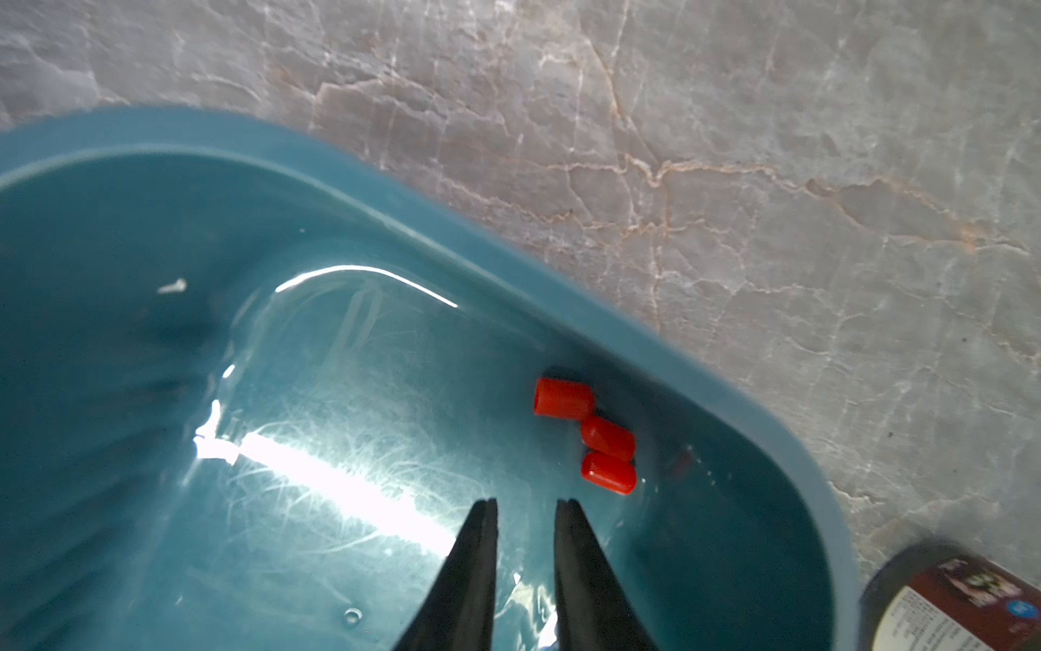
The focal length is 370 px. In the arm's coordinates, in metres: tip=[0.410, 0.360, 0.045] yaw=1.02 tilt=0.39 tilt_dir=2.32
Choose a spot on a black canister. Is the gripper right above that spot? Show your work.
Black canister: at (951, 603)
Spot straight below the gripper: (516, 468)
Gap right in the picture ≈ 0.153 m
Gap up in the picture ≈ -0.047 m
Picture right, in the arm's axes = (cos(yaw), sin(yaw)) = (cos(1.02), sin(1.02)) = (0.523, 0.852)
Picture up, in the arm's axes = (-sin(yaw), cos(yaw)) = (-0.852, 0.523)
Move = gap right · picture right + gap up · picture up = 0.153 · (0.523, 0.852) + (-0.047) · (-0.852, 0.523) = (0.120, 0.106) m
Goal = tip + move = (0.410, 0.360) + (0.120, 0.106) = (0.530, 0.466) m
Distance to move = √(0.120² + 0.106²) = 0.160 m
Lined up (within 0.02 m)? 0.160 ≥ 0.02, so no
